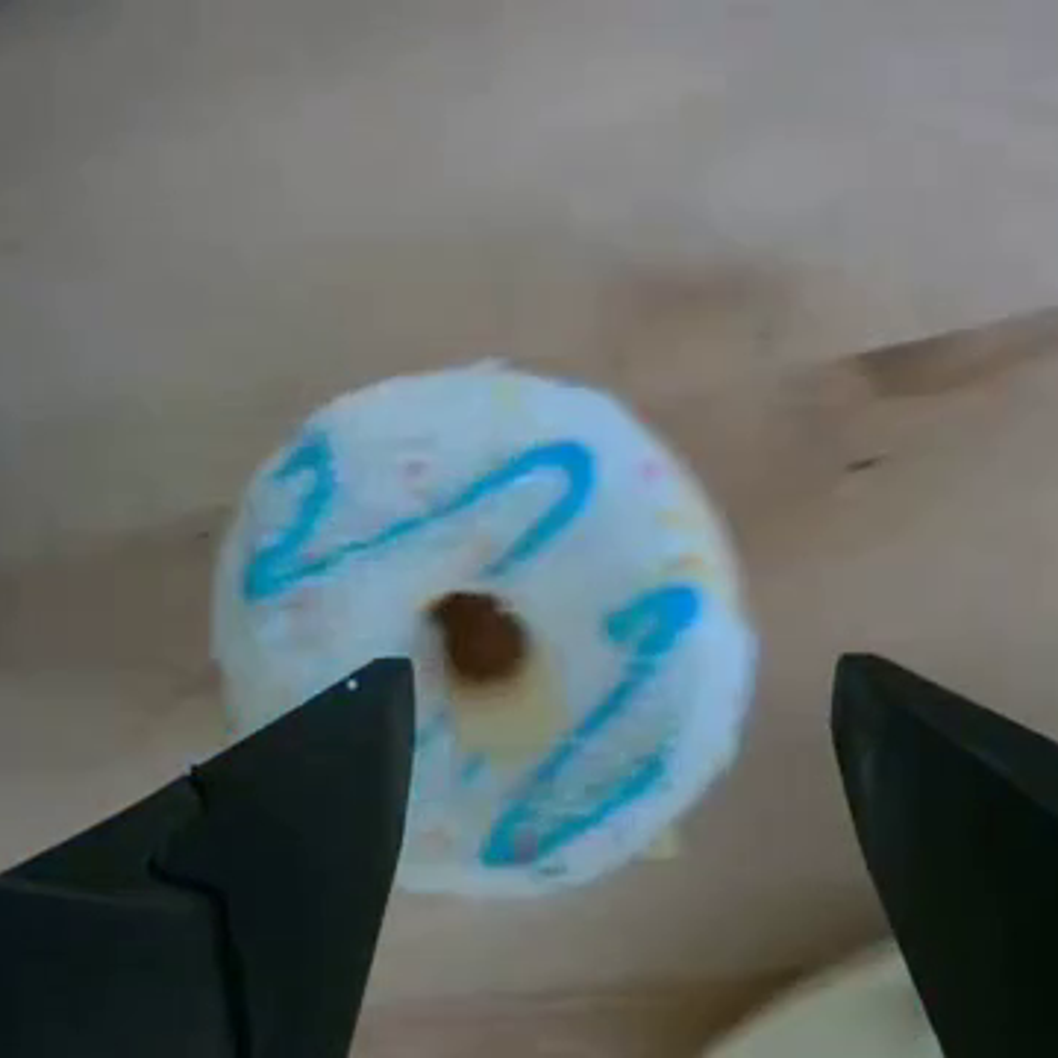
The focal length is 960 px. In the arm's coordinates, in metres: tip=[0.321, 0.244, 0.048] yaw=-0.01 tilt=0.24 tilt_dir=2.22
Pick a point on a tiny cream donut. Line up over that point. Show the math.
Tiny cream donut: at (474, 533)
Spot straight below the gripper: (642, 653)
Gap right in the picture: about -0.022 m
Gap up in the picture: about 0.016 m
Picture right, in the arm's axes = (cos(yaw), sin(yaw)) = (cos(-0.01), sin(-0.01)) = (1.000, -0.010)
Picture up, in the arm's axes = (-sin(yaw), cos(yaw)) = (0.010, 1.000)
Move = gap right * picture right + gap up * picture up = -0.022 * (1.000, -0.010) + 0.016 * (0.010, 1.000) = (-0.022, 0.016) m
Target = tip + move = (0.321, 0.244) + (-0.022, 0.016) = (0.299, 0.260) m
Length of the move = sqrt((-0.022)^2 + 0.016^2) = 0.027 m
Lined up before moving (within 0.02 m)? 0.027 >= 0.02, so no
